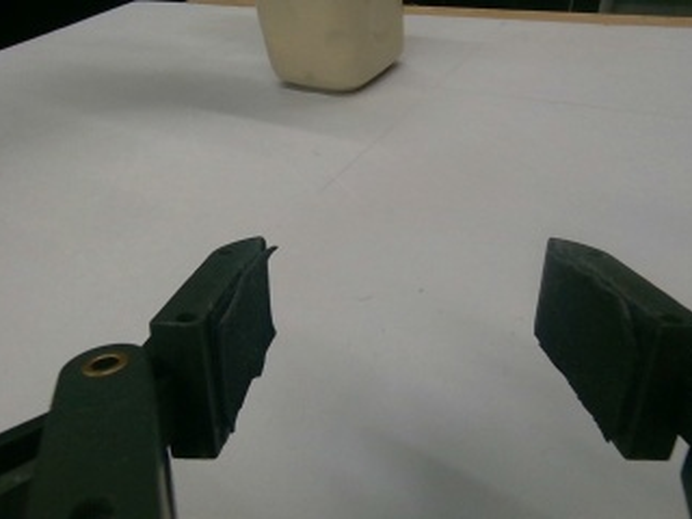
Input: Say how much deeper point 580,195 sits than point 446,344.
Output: 1.9 inches
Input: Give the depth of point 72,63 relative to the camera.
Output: 18.0 inches
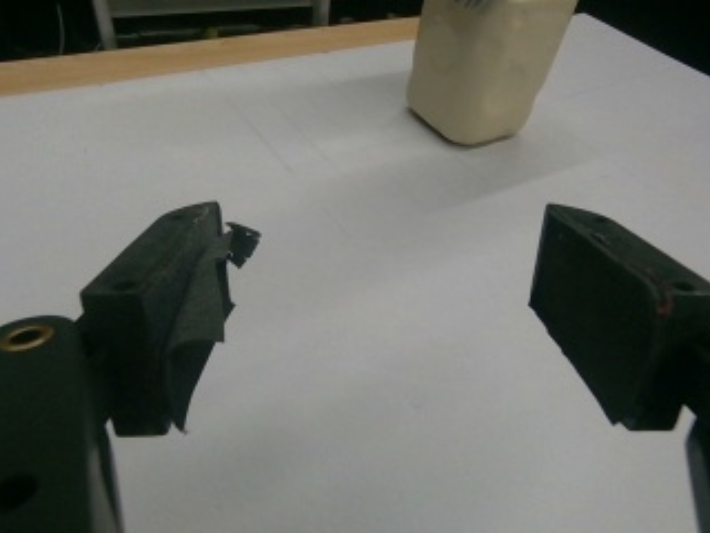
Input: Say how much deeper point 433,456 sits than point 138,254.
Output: 4.4 inches
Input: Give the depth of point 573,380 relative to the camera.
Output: 9.1 inches
